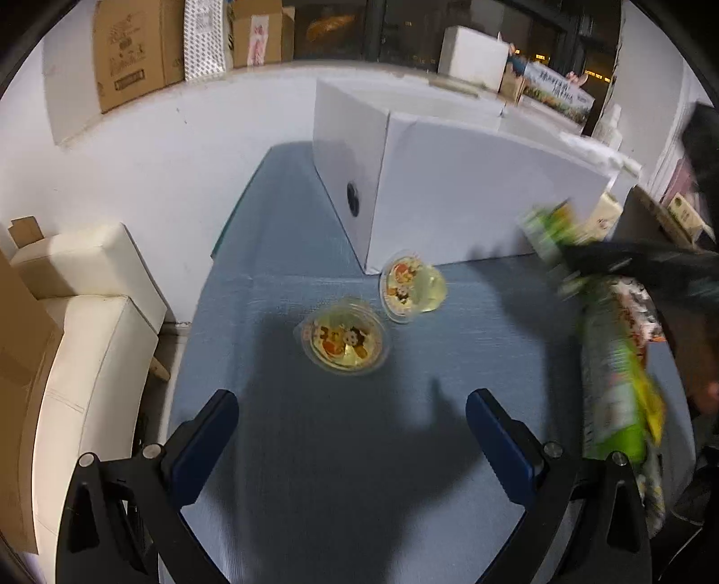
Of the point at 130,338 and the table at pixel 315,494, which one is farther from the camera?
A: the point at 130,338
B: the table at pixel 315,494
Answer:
A
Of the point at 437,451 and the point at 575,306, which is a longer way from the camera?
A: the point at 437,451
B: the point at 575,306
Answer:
B
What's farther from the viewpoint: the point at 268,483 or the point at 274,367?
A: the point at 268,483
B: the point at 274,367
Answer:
B
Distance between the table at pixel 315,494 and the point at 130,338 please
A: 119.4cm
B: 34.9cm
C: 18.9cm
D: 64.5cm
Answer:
D
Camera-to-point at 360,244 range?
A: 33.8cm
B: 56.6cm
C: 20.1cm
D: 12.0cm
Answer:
C
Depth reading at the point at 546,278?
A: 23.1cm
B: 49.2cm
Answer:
A
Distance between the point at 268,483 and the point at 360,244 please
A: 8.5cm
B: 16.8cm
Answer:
B
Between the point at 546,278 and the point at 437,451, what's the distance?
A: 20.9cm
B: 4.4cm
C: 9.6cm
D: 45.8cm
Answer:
A
